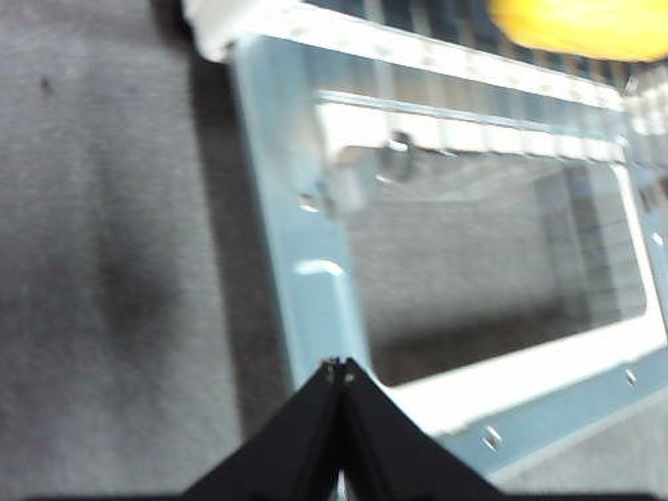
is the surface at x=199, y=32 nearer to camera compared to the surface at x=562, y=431 Yes
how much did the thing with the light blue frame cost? can't tell from the photo
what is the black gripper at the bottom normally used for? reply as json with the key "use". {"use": "grasping and holding objects"}
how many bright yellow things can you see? there's one bright yellow thing.
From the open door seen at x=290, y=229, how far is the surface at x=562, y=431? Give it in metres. Roughly 0.156m.
